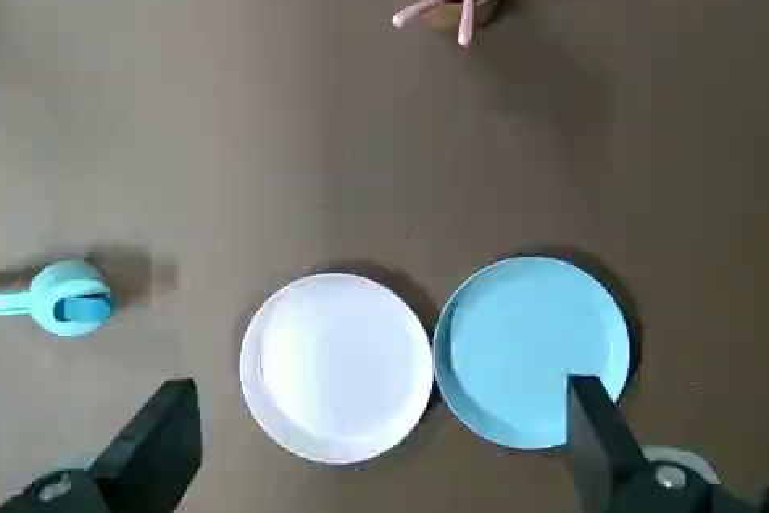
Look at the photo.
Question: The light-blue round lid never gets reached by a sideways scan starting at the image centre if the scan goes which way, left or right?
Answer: left

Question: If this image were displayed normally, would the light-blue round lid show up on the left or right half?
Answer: right

